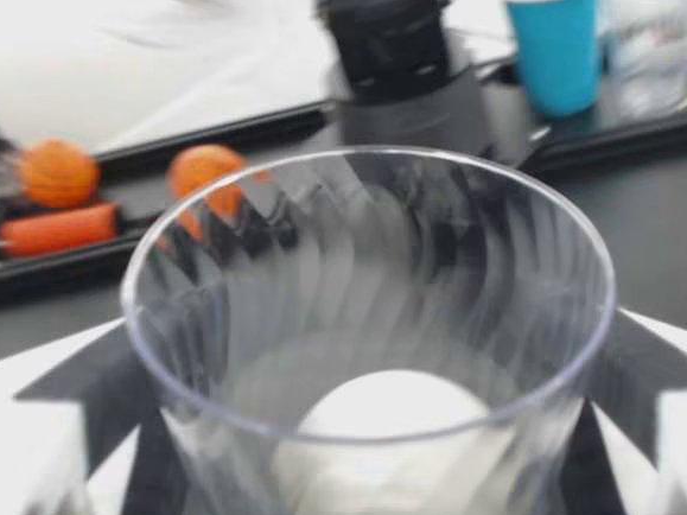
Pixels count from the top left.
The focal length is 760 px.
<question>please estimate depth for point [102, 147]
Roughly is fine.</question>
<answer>It's 85 cm away.</answer>
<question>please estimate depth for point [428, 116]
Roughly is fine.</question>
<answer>It's 56 cm away.</answer>
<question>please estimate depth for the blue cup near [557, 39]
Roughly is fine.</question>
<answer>It's 61 cm away.</answer>
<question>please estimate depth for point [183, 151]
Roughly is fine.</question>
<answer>It's 78 cm away.</answer>
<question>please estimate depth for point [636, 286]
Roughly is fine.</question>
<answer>It's 47 cm away.</answer>
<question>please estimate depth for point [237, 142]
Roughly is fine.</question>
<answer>It's 77 cm away.</answer>
